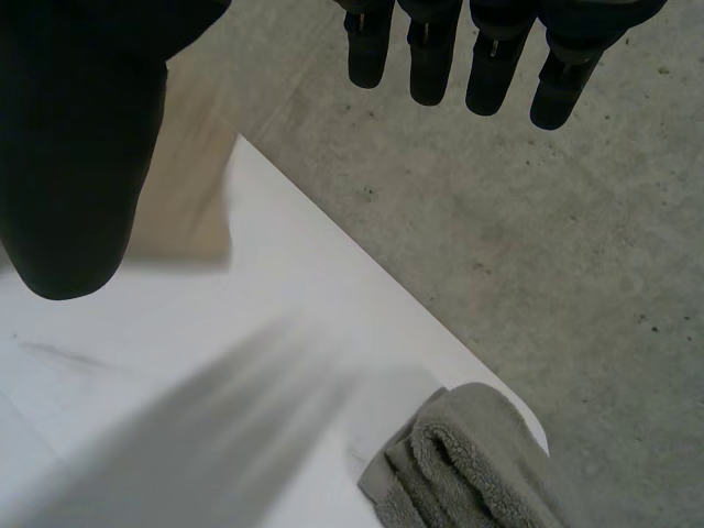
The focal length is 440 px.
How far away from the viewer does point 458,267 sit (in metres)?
0.67

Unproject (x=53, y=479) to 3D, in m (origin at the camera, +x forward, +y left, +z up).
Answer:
(0.195, 0.134, -0.099)

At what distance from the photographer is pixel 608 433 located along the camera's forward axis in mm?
644

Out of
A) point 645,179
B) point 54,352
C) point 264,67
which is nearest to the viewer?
point 54,352

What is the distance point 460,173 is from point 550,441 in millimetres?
441

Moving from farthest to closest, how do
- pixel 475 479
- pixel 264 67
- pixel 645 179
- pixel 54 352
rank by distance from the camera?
pixel 264 67 > pixel 645 179 > pixel 475 479 > pixel 54 352

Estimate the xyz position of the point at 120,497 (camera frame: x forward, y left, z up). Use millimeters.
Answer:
(207, 110, -115)

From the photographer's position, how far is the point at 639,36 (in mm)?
539

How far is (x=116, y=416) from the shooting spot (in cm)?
23.5

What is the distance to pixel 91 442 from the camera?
8.55 inches

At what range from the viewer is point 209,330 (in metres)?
0.33

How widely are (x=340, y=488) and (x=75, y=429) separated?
0.17 meters

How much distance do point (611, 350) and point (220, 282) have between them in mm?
557

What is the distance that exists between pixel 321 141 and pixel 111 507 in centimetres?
59.1

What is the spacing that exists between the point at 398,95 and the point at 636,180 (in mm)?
347

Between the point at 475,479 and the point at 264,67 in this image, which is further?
the point at 264,67

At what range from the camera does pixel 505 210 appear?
24.85 inches

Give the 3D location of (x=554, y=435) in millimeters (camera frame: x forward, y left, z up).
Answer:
(671, -322, -272)

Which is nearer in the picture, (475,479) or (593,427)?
(475,479)

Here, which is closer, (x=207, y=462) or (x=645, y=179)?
(x=207, y=462)

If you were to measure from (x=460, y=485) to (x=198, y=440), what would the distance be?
0.18 meters

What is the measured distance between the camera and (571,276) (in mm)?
619

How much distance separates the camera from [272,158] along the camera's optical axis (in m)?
0.74
